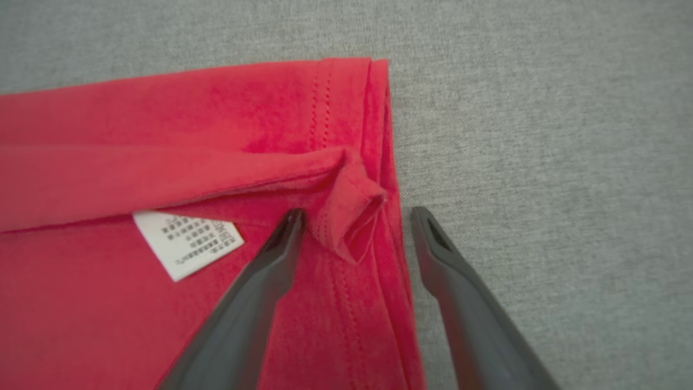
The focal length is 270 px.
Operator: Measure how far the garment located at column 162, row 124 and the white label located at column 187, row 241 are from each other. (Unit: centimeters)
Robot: 4.7
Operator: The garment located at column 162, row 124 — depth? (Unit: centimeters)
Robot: 10.2
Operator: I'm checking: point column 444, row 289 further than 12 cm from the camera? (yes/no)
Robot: no
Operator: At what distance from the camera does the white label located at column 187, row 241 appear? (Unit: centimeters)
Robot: 9.5
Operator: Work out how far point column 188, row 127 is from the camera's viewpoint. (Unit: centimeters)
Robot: 10.2
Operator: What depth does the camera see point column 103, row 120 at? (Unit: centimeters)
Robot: 10.3
